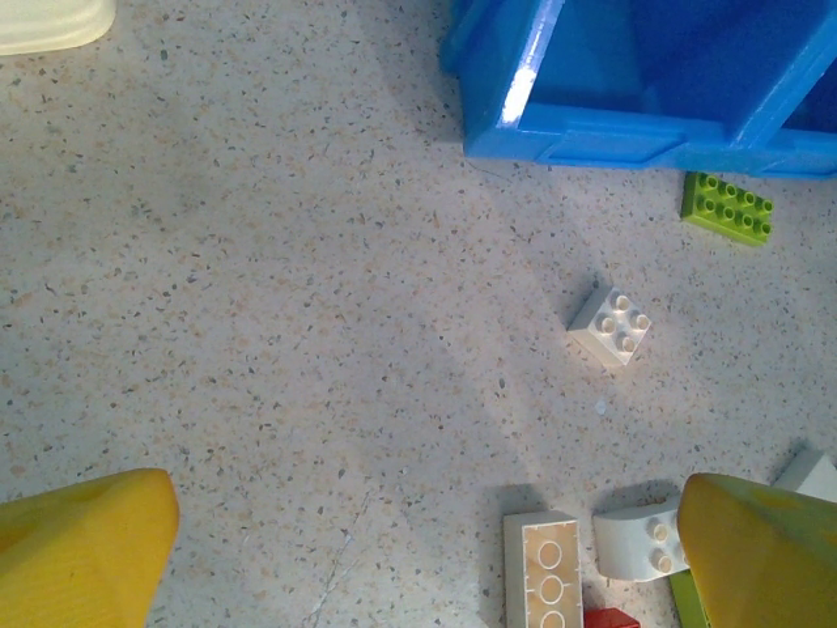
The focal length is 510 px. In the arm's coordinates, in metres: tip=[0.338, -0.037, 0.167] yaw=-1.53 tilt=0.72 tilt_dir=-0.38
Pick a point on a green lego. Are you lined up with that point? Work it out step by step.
Green lego: at (716, 206)
Spot straight below the gripper: (315, 440)
Offset right in the picture ≈ 0.242 m
Offset up in the picture ≈ 0.142 m
Picture right, in the arm's axes = (cos(yaw), sin(yaw)) = (cos(-1.53), sin(-1.53)) = (0.041, -0.999)
Picture up, in the arm's axes = (-sin(yaw), cos(yaw)) = (0.999, 0.041)
Move = offset right × picture right + offset up × picture up = 0.242 × (0.041, -0.999) + 0.142 × (0.999, 0.041) = (0.152, -0.236) m
Target = tip + move = (0.338, -0.037) + (0.152, -0.236) = (0.490, -0.273) m
Distance to move = √(0.152² + (-0.236)²) = 0.281 m
Lined up (within 0.02 m)? 0.281 ≥ 0.02, so no
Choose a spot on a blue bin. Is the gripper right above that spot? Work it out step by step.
Blue bin: at (611, 84)
Spot straight below the gripper: (315, 440)
Offset right in the picture ≈ 0.173 m
Offset up in the picture ≈ 0.216 m
Picture right, in the arm's axes = (cos(yaw), sin(yaw)) = (cos(-1.53), sin(-1.53)) = (0.041, -0.999)
Picture up, in the arm's axes = (-sin(yaw), cos(yaw)) = (0.999, 0.041)
Move = offset right × picture right + offset up × picture up = 0.173 × (0.041, -0.999) + 0.216 × (0.999, 0.041) = (0.223, -0.164) m
Target = tip + move = (0.338, -0.037) + (0.223, -0.164) = (0.561, -0.201) m
Distance to move = √(0.223² + (-0.164)²) = 0.277 m
Lined up (within 0.02 m)? 0.277 ≥ 0.02, so no
